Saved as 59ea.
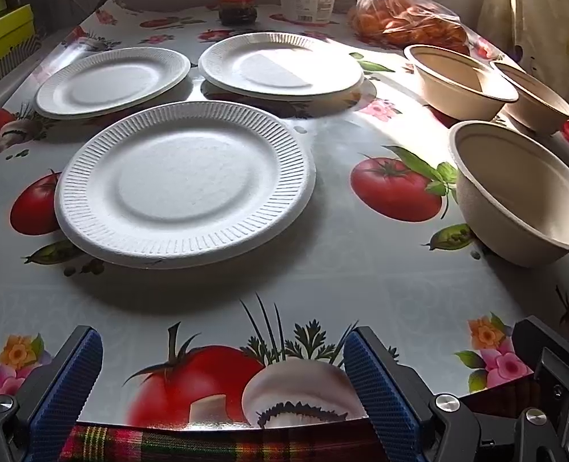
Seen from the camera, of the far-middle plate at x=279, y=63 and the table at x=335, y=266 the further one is the far-middle plate.
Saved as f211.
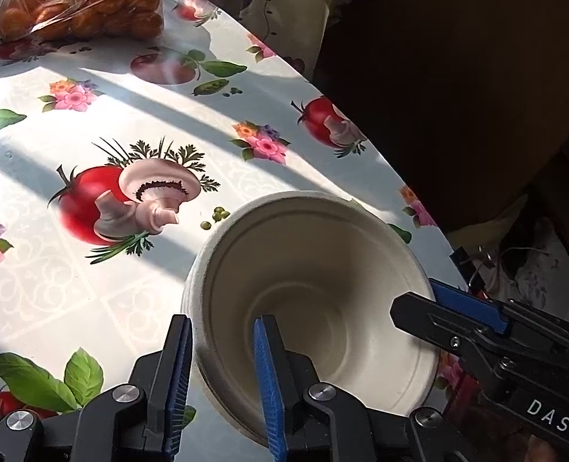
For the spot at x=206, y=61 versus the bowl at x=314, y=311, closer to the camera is the bowl at x=314, y=311.
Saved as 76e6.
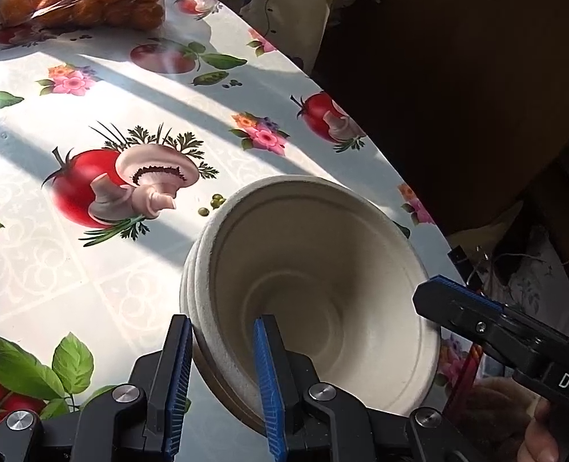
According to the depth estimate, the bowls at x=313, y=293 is 19.7 centimeters from the camera.
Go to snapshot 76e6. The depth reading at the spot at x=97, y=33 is 30.1 centimeters.
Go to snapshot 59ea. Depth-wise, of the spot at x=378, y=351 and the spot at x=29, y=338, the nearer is the spot at x=378, y=351.
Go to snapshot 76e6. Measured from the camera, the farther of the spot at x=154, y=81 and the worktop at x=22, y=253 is the spot at x=154, y=81.
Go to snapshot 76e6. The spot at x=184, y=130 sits 26.2 centimeters from the camera.
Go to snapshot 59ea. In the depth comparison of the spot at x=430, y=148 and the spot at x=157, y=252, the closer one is the spot at x=157, y=252.
